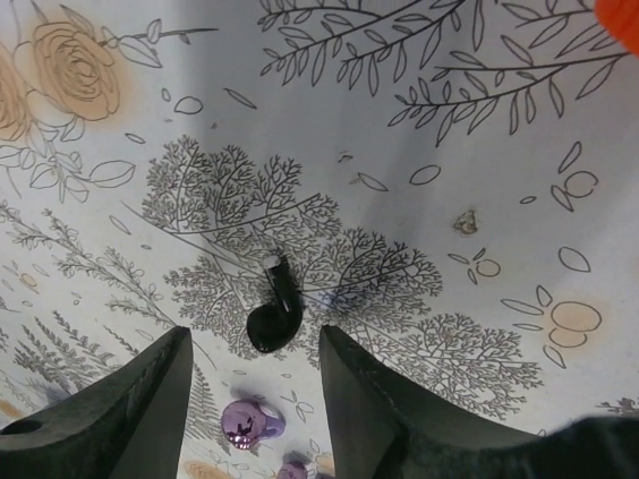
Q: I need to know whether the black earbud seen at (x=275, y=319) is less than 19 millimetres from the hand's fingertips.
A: Yes.
